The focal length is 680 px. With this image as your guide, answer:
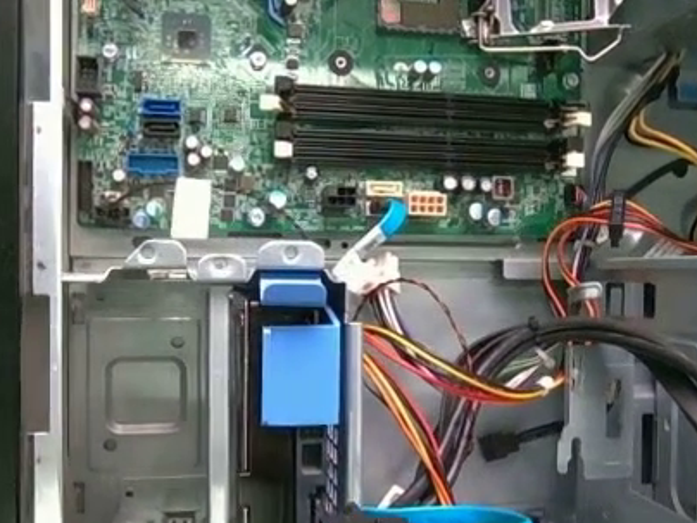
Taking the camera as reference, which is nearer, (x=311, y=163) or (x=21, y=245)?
(x=21, y=245)

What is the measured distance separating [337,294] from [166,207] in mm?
144

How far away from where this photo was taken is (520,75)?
343 mm

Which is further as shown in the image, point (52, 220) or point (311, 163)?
point (311, 163)

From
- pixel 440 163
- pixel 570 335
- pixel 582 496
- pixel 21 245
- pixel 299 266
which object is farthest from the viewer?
pixel 582 496

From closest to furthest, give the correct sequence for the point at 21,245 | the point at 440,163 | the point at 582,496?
the point at 21,245 → the point at 440,163 → the point at 582,496

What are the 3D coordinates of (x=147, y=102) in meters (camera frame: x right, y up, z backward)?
(-0.088, 0.069, -0.297)

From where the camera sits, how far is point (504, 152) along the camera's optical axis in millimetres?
336

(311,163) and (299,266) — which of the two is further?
(311,163)

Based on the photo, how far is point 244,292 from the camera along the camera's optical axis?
0.18m

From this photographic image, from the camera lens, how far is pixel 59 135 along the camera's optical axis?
155 mm

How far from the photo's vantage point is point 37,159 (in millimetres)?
153

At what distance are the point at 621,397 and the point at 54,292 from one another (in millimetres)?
250

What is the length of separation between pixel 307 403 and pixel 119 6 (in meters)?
0.21

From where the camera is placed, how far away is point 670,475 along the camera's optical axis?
0.998 ft

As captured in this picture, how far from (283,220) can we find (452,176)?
0.08 m

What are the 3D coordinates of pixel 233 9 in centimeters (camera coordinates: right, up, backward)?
(-5.3, 11.5, -31.2)

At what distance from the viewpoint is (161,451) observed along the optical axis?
1.036ft

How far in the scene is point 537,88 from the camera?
0.34m

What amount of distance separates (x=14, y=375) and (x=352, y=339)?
0.282 ft

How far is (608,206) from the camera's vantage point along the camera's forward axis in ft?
1.06

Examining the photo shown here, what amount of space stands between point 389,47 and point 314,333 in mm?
196

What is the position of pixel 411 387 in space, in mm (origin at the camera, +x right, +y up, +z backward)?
(30, -61, -328)
